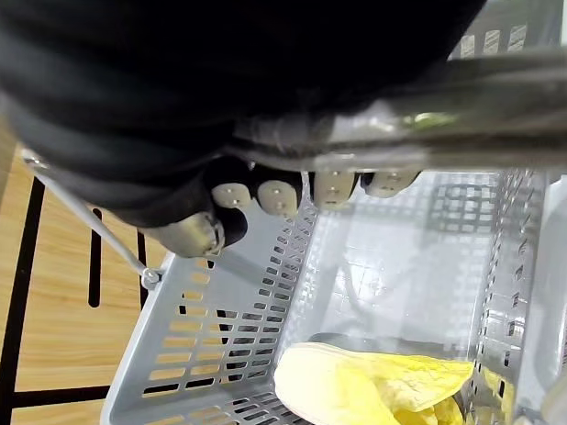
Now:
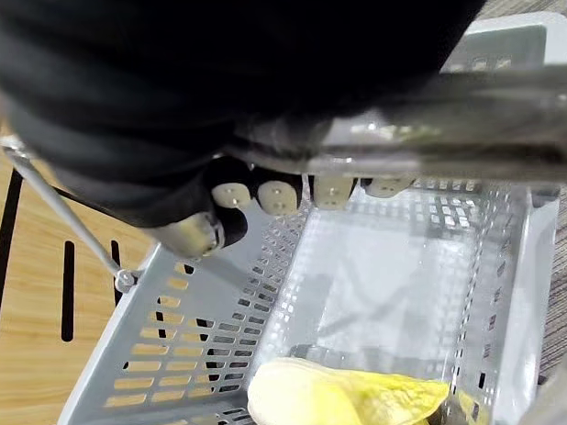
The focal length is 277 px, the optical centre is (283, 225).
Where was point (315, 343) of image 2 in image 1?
[343, 329]
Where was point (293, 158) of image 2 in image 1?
on the gripper
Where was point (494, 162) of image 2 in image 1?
on the gripper
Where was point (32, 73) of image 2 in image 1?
on the gripper
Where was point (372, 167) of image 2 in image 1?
on the gripper
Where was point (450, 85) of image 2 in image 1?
on the gripper
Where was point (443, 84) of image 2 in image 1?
on the gripper
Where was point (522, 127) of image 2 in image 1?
on the gripper
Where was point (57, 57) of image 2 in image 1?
on the gripper
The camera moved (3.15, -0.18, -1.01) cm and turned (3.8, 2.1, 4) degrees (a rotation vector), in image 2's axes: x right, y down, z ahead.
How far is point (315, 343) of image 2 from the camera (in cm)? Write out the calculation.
Match in image 1: (343, 329)
Lens distortion: small
Without the rotation = (343, 329) rotated by (-3.8, -2.1, -4) degrees = (342, 345)
Parallax in x = 342 - 315 = 27 px
Pixels from centre = 342 - 283 = 59 px
Depth = (focal length * move right - pixels from centre * move ahead) / parallax = (277 * 3.15 - 59 * (-1.01)) / 27 = (872.55 - (-59.59)) / 27 = 932.14 / 27 = 34.5 cm
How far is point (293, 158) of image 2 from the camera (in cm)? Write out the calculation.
Match in image 1: it moves with the camera, so can't triangulate
Depth by eye ≈ 6.4 cm
